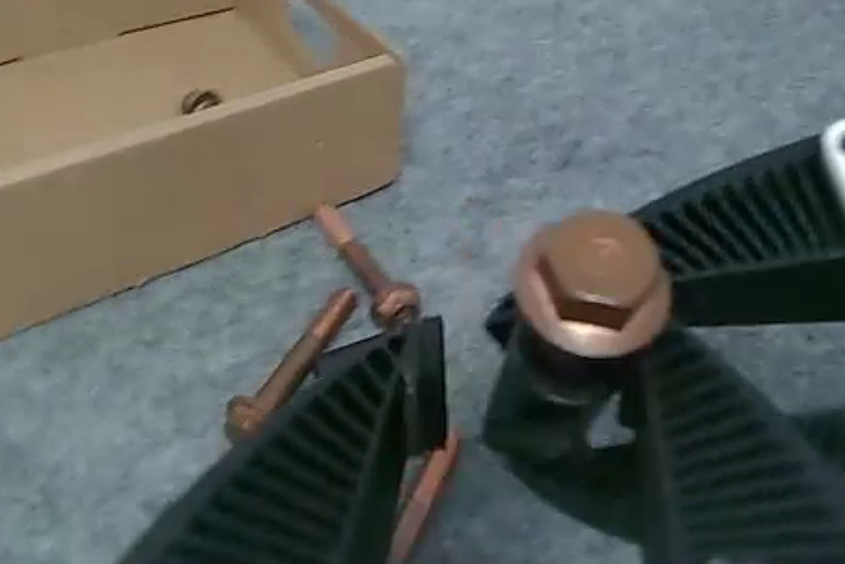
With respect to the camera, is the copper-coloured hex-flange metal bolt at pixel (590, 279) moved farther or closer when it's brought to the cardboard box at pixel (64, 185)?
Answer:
farther
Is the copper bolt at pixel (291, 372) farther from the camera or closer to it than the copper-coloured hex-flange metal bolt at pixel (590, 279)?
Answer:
farther
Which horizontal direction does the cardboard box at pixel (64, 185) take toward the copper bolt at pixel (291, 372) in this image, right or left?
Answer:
right
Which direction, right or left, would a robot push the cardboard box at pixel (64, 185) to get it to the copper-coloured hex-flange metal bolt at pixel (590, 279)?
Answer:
right
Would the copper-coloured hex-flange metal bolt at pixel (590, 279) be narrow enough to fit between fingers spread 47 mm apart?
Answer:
yes
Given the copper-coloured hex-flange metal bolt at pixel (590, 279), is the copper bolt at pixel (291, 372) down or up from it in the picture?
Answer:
down
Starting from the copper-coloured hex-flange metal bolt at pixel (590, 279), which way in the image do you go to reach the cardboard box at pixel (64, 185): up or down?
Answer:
up
